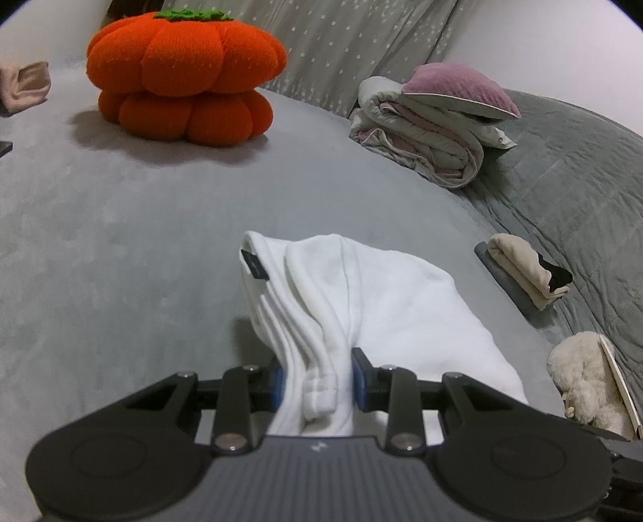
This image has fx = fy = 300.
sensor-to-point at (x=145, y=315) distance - 0.190 m
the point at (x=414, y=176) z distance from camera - 0.888 m
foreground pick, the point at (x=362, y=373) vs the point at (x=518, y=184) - The point at (x=362, y=373)
